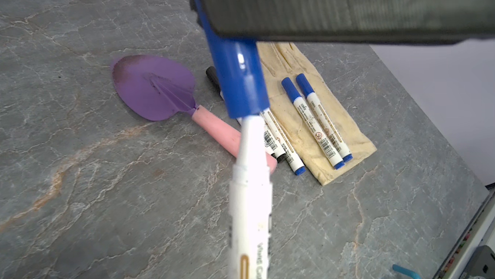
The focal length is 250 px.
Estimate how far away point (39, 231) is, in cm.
18.6
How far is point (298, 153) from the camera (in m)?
0.309
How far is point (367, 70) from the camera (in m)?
0.478
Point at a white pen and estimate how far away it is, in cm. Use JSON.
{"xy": [327, 124], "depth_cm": 33.6}
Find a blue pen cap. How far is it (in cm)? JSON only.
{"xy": [300, 78], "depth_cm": 36.0}
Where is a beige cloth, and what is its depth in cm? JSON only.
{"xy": [284, 61], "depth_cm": 37.4}
